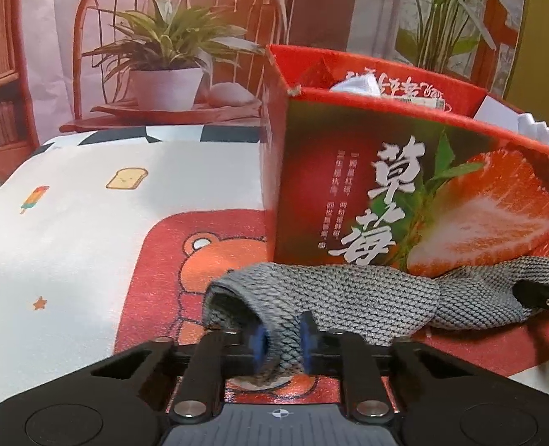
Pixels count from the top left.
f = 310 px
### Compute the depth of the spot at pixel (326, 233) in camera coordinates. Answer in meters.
I'd say 0.168 meters.

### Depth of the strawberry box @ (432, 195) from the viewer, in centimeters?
Roughly 15.4 centimeters from the viewpoint.

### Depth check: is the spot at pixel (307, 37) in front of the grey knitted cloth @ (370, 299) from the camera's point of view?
Nope.

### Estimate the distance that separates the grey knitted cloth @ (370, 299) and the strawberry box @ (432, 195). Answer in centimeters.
It comes to 6.7 centimeters.

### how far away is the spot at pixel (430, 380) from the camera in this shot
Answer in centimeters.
It's about 6.2 centimeters away.

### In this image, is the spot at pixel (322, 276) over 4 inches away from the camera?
Yep.

